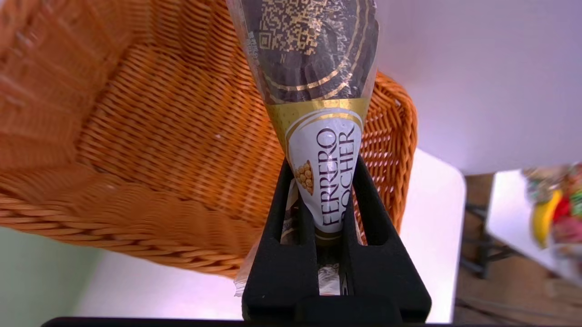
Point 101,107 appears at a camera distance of 243 mm.
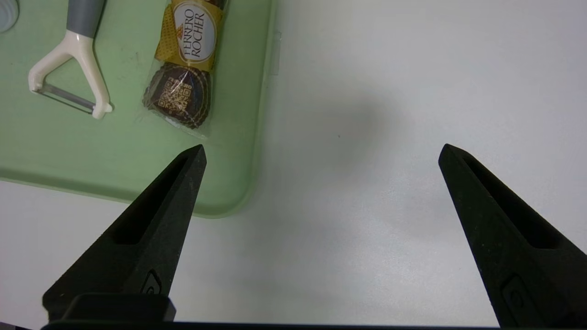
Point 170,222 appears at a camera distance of 83 mm.
